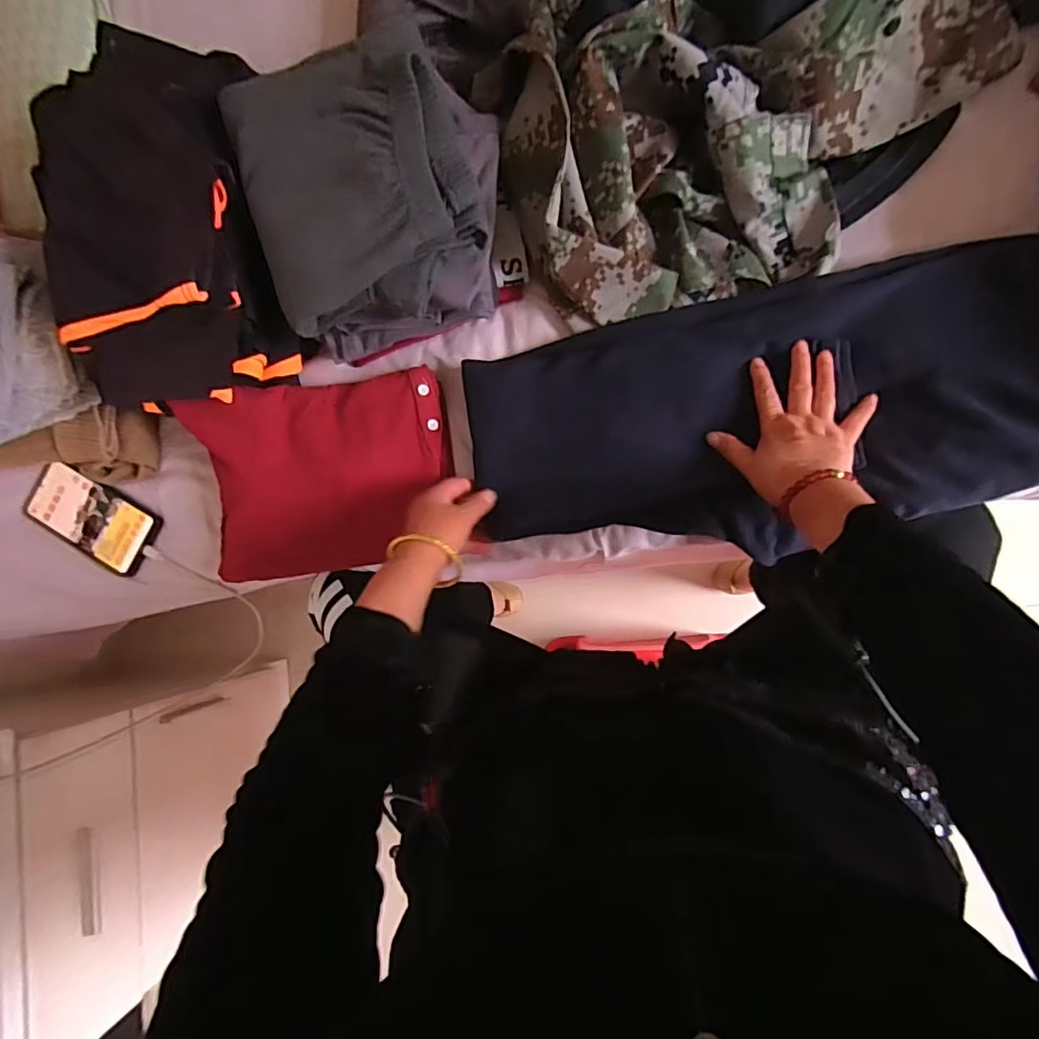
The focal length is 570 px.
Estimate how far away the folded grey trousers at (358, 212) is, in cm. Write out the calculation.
Edges: (330, 49), (430, 336)
True size ~ 28.0 cm
Apparent size = sqrt((430 - 330)**2 + (336 - 49)**2) = 304 px
Depth = focal length * true size / apparent size = 570 * 28.0 / 304 = 52.5 cm
